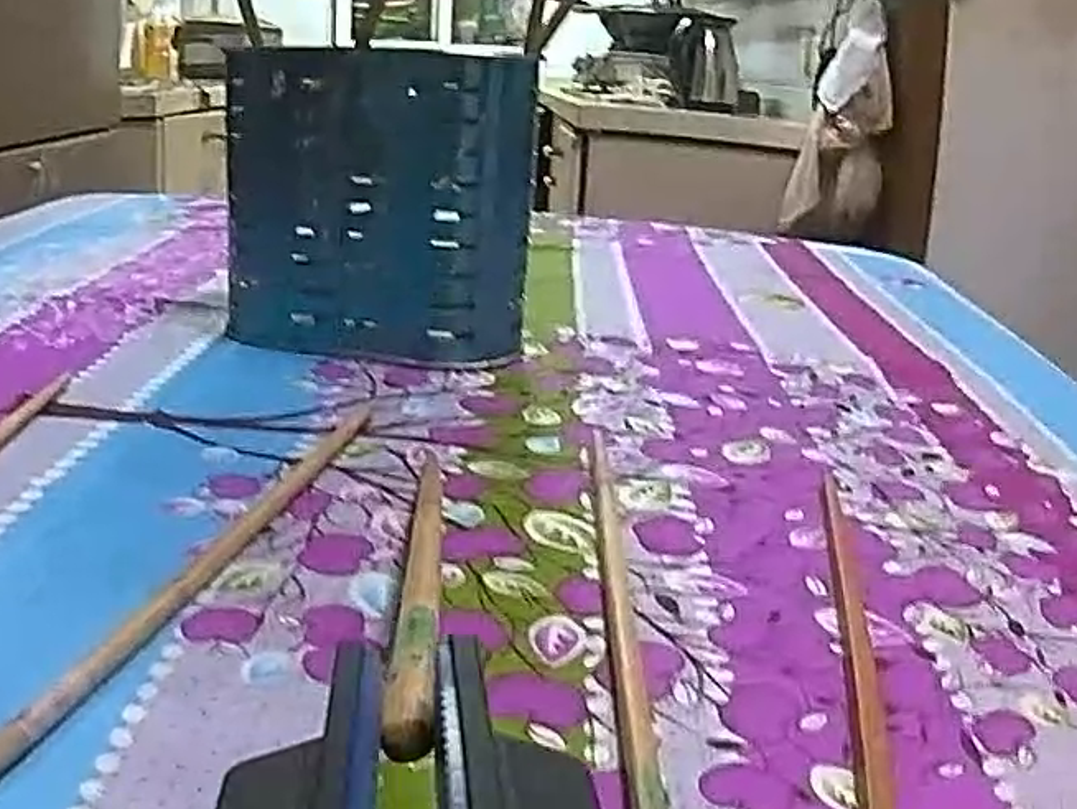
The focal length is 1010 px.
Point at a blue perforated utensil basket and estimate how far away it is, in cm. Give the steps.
Pixel: (379, 172)
Edge pixels: (229, 201), (528, 209)
Apparent size = √((528 − 229)² + (209 − 201)²) = 299 px
Physical size ≈ 13.9 cm
Distance = focal length × physical size / apparent size = 1010 × 13.9 / 299 = 47.0 cm
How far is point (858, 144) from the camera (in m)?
1.555
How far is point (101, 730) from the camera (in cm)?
21.4
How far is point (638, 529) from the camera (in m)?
0.317
